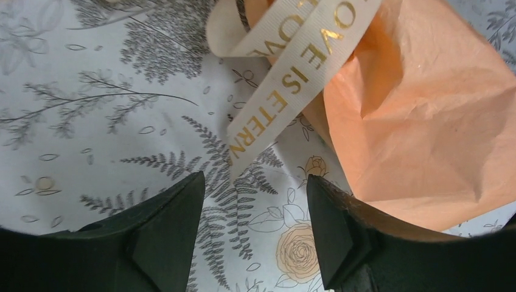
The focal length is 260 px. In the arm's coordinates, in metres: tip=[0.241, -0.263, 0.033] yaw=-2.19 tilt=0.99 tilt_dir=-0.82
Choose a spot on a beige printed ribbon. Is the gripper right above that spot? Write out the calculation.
Beige printed ribbon: pixel (314, 44)
Spot straight below the gripper: (246, 180)
Offset right in the image ≈ 0.013 m
Offset up in the image ≈ 0.061 m
Image right, in the arm's axes = (cos(yaw), sin(yaw)) = (cos(-2.19), sin(-2.19)) = (-0.580, -0.814)
Image up, in the arm's axes = (-sin(yaw), cos(yaw)) = (0.814, -0.580)
Move = offset right × image right + offset up × image up = 0.013 × (-0.580, -0.814) + 0.061 × (0.814, -0.580) = (0.042, -0.046) m
New position = tip + move = (0.241, -0.263) + (0.042, -0.046) = (0.283, -0.309) m
Distance to move = √(0.042² + (-0.046)²) = 0.062 m
Lined up (within 0.02 m)? 0.062 ≥ 0.02, so no
